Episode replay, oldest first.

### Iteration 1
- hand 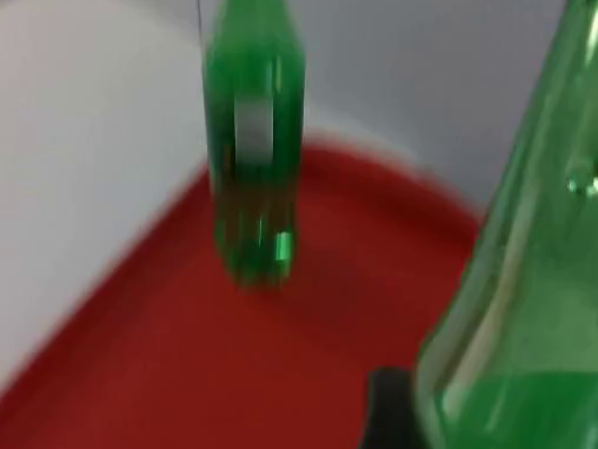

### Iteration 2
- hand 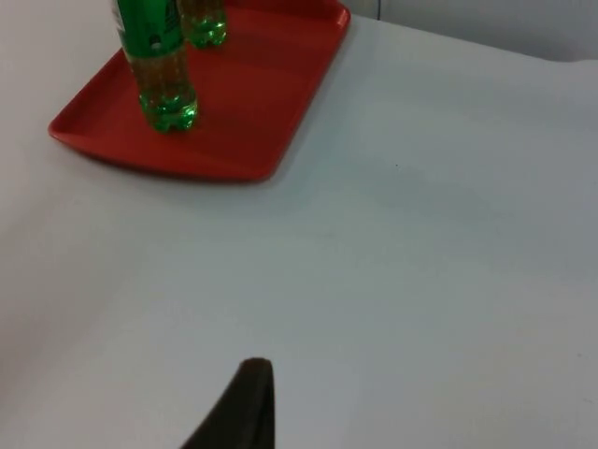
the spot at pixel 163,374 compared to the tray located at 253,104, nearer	The spot at pixel 163,374
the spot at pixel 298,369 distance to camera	43.5 centimeters
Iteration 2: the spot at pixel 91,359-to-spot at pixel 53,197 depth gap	12.7 centimeters
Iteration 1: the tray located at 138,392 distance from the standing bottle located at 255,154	19.2 centimeters
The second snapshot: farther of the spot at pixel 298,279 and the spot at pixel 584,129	The spot at pixel 584,129
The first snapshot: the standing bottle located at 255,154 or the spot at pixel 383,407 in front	The spot at pixel 383,407
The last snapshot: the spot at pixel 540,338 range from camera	44.4 centimeters
